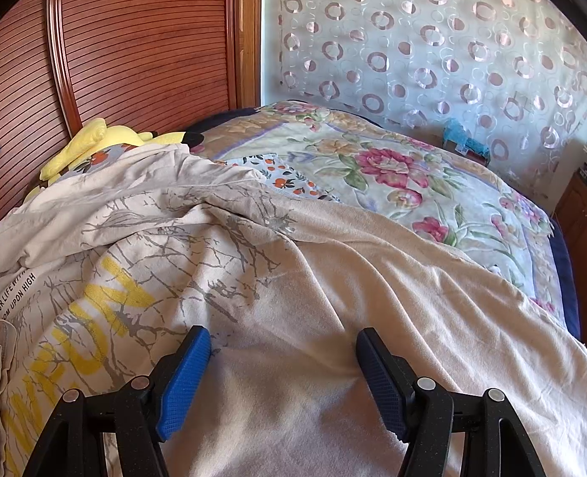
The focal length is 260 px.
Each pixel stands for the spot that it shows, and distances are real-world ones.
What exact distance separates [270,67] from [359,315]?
215.7cm

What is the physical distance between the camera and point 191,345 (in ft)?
0.303

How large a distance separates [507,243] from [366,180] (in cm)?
49.8

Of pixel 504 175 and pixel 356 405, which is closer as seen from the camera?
pixel 356 405

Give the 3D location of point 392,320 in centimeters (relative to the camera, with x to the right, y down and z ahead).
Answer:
(4.9, 3.9, 11.9)

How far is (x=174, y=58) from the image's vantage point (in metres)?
0.718

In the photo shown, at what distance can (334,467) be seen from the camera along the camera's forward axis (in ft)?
0.245

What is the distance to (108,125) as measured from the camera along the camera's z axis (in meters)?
0.608

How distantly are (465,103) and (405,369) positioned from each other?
1.991 meters

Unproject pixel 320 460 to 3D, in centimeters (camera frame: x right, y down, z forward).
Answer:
(1.2, 8.7, 7.7)

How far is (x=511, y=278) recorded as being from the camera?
21.19 inches

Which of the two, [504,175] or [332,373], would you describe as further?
[504,175]

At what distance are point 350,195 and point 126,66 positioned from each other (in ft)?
2.581

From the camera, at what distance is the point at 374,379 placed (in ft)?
0.287

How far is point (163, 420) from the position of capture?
5.6 cm

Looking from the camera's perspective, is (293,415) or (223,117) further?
(223,117)

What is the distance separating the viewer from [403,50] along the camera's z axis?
141.0 centimetres
